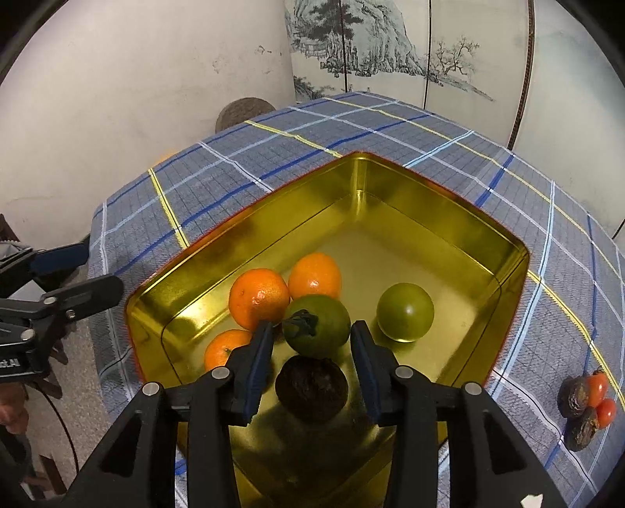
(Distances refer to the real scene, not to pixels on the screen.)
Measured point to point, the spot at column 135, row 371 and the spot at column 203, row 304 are nine centimetres apart.
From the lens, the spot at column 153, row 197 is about twenty-nine centimetres away.
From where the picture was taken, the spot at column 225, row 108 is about one hundred twenty-two centimetres away.
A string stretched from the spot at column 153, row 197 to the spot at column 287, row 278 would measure twenty-six centimetres.
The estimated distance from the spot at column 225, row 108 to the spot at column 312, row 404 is one hundred sixty-three centimetres.
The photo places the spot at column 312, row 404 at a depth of ten centimetres.
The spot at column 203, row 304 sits seventeen centimetres from the camera.
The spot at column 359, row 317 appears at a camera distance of sixteen centimetres.
